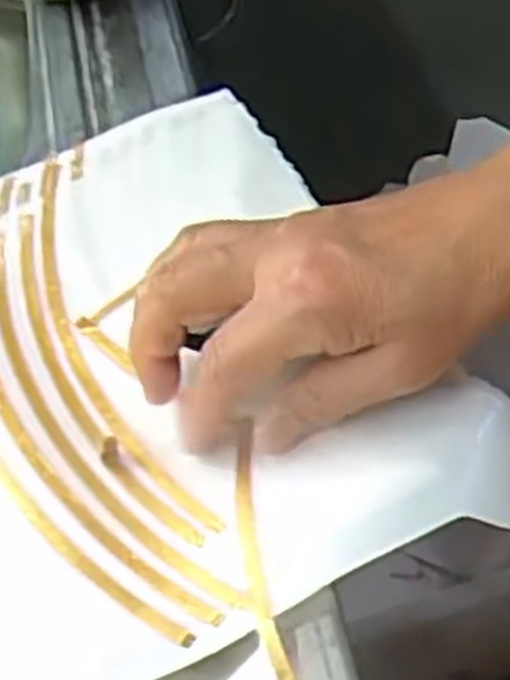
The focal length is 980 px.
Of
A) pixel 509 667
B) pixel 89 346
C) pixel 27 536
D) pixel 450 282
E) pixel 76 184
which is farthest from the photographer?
pixel 509 667

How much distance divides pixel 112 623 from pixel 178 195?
0.709 ft

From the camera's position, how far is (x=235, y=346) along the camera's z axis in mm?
314

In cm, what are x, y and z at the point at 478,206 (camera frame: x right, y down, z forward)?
(7.2, -4.3, 31.3)

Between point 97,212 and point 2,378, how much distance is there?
0.328 ft

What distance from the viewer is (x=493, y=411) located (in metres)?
0.336

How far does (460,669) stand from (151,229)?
69.2 centimetres

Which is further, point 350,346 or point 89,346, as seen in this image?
point 89,346

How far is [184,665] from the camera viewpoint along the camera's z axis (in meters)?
0.297

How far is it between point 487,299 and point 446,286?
1.4 centimetres

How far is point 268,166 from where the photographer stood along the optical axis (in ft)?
1.515

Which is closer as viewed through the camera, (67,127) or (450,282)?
(450,282)

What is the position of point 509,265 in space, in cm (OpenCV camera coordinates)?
(7.9, -2.3, 29.9)

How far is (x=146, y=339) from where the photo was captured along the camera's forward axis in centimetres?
33.7

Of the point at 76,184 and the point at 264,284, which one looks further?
the point at 76,184

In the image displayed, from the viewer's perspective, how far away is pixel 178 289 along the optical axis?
327 mm

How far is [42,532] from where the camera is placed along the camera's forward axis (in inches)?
13.37

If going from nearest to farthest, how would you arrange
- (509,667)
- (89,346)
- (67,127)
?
(89,346) → (67,127) → (509,667)

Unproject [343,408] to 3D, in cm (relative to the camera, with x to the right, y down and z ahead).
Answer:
(3.0, 2.3, 32.8)

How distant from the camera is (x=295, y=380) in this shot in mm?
325

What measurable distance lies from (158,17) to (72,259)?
215 millimetres

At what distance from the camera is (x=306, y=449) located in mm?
338

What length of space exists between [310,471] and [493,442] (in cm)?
6.4
